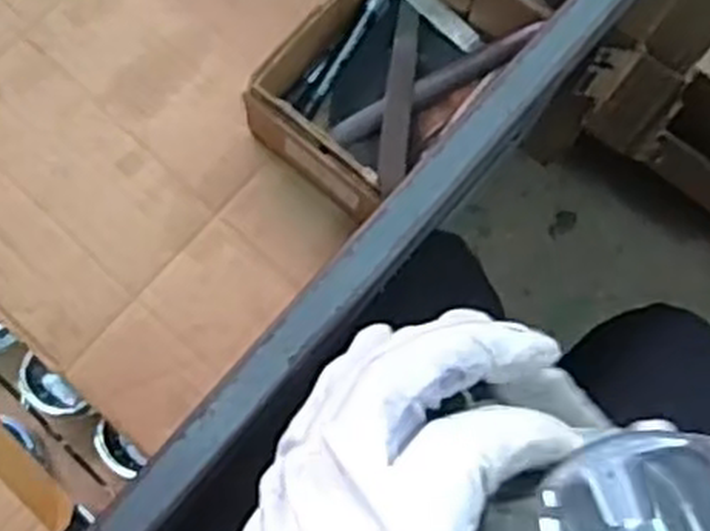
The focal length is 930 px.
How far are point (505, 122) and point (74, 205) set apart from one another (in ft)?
1.365

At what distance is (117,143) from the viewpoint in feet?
2.382

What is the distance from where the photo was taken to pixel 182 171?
727mm

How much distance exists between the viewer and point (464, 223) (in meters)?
1.100

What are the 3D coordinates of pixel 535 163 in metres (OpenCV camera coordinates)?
(0.217, -0.126, 1.134)

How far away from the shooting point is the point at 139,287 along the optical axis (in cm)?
70.0

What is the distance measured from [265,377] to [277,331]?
0.019m

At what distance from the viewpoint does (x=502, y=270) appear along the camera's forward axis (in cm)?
110.2

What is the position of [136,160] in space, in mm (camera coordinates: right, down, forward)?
(-172, -83, 724)

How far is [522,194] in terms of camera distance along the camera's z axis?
44.17 inches

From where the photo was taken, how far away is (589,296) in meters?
1.127

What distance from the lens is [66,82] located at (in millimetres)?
736

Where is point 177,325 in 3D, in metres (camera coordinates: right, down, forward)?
(-0.132, 0.042, 0.702)

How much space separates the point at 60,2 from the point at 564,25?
1.569 ft

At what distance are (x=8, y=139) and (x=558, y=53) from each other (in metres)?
0.475

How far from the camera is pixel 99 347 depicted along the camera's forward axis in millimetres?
693
